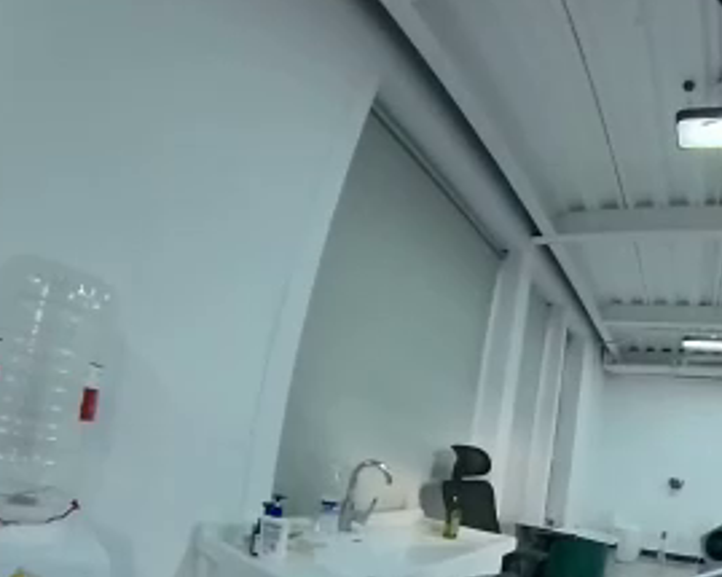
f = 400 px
1. Are the camera and the point at [318, 344] more than 10 ft apart? Answer yes or no.
no
2. Now find how far the point at [484, 218] is from the point at [677, 261]. In feet, please. Tell me briefly.
roughly 5.7 ft
3. What depth does the camera see the point at [205, 411] at? In feet, please. Tell me briefly.
Maybe 3.7 ft.
4. Which is at less depth: the point at [656, 556] or the point at [460, 468]? Tell me briefly.
the point at [460, 468]
5. what is distance between the point at [205, 411] and the point at [446, 181]
In feet, please. Tell me briefly.
Around 5.9 ft, point to point.
